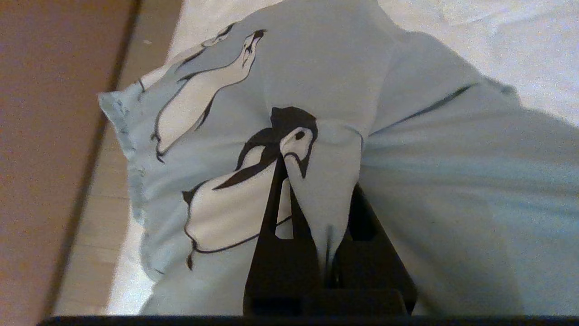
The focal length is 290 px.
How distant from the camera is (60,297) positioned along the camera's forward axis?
1.118m

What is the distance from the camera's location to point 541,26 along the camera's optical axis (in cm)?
41.4

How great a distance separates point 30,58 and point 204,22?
0.795 m

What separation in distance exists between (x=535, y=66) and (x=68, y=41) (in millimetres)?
1362

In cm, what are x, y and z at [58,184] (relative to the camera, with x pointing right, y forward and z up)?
(-84.8, 107.2, -7.2)

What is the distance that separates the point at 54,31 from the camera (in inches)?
40.29

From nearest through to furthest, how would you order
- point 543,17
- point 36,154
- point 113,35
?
point 543,17, point 36,154, point 113,35

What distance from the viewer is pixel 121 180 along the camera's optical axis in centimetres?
118.9

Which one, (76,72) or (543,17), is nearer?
(543,17)

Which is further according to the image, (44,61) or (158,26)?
(158,26)

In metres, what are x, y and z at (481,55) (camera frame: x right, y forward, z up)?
(0.276, 0.422, 0.158)

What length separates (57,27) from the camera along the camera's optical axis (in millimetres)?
1029

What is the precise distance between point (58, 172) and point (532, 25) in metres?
1.376

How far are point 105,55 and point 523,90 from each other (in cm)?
140.5

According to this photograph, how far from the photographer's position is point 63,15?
1.046 meters

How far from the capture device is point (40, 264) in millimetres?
1035

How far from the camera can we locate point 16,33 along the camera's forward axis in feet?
3.027
